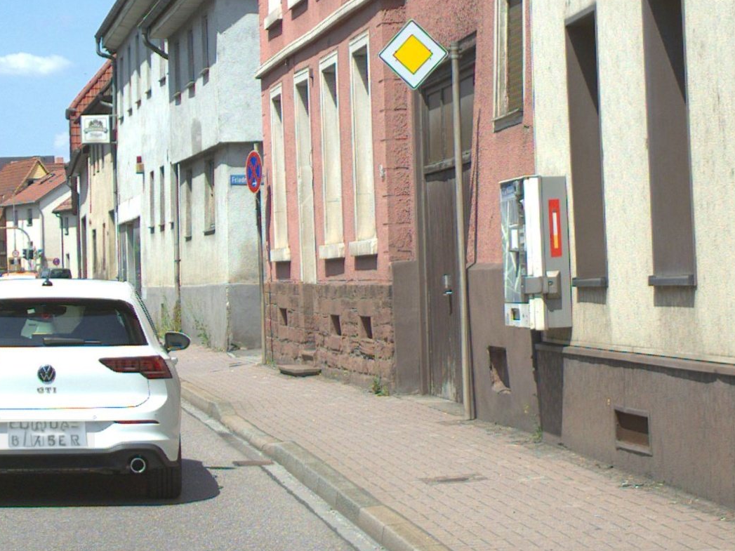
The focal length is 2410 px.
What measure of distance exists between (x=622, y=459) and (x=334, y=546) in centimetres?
255

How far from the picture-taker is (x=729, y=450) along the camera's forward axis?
492 inches

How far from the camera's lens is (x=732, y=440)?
12.5m

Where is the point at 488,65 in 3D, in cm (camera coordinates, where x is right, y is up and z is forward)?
(108, 187, 2166)

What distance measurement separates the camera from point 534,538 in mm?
12296

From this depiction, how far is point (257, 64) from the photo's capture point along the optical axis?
126 ft

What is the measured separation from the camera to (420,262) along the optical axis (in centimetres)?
2439

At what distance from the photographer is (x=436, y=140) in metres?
24.2

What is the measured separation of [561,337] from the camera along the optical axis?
16.1 metres

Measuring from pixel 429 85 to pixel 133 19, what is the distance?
37.2 metres

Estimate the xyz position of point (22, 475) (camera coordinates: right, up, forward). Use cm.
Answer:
(-214, -123, 1480)

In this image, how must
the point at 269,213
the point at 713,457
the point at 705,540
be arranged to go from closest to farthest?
the point at 705,540
the point at 713,457
the point at 269,213

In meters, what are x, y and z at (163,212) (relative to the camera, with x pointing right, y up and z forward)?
(-4.64, 1.42, 54.42)

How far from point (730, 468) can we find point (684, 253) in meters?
1.69

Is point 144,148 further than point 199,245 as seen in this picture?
Yes

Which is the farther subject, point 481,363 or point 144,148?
point 144,148

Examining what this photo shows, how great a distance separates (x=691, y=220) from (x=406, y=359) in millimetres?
11125

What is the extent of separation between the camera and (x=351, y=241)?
28210 millimetres

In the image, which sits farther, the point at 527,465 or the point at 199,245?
the point at 199,245

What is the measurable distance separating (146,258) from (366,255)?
3358 cm

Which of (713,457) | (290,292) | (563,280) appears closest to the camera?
(713,457)

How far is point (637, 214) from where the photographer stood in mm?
14575

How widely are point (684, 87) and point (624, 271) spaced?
1.63 meters
